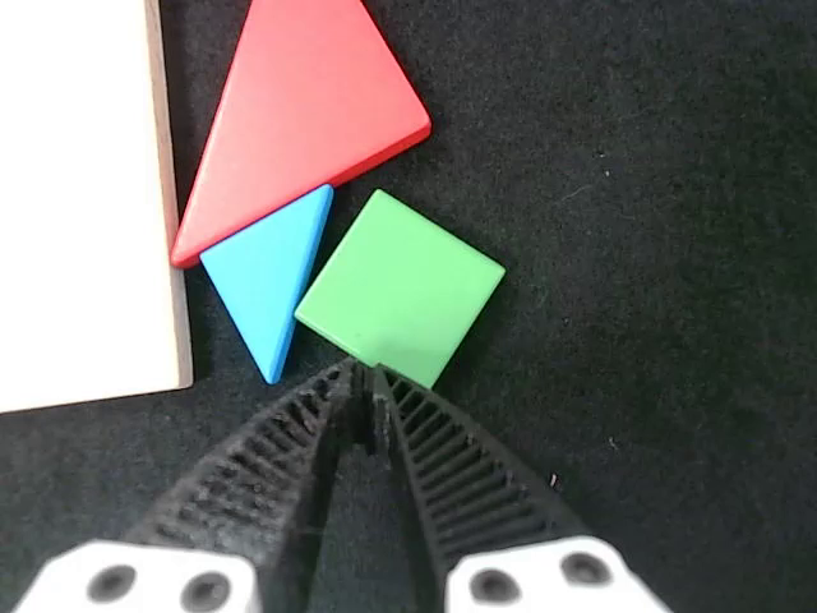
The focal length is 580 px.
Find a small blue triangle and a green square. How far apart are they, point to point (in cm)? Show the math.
Small blue triangle: pixel (259, 267), depth ≈ 13.0 cm
Green square: pixel (401, 290), depth ≈ 12.8 cm
Offset across the image ≈ 3.2 cm
Depth offset = 13.0 − 12.8 = 0.2 cm
Distance = √(offset across the image² + depth offset²) = √(3.2² + 0.2²) = 3.2 cm
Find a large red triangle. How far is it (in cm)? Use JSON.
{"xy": [319, 105], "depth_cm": 13.3}
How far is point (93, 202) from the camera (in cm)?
13.3
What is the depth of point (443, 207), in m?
0.140
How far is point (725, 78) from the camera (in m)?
0.142
